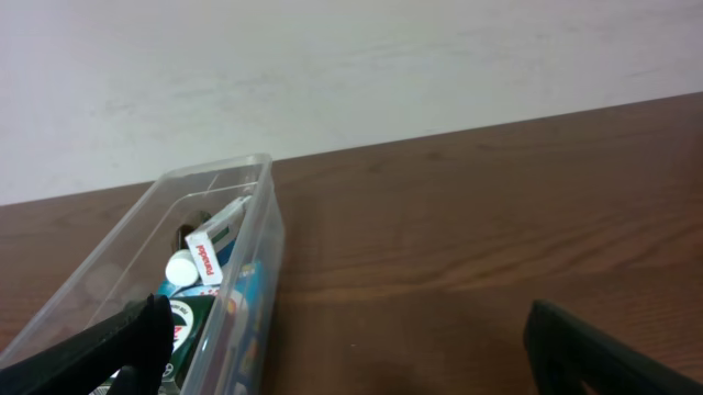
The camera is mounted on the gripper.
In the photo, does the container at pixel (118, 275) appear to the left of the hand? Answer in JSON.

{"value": true}

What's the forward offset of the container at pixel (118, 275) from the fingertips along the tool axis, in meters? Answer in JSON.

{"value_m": 0.172}

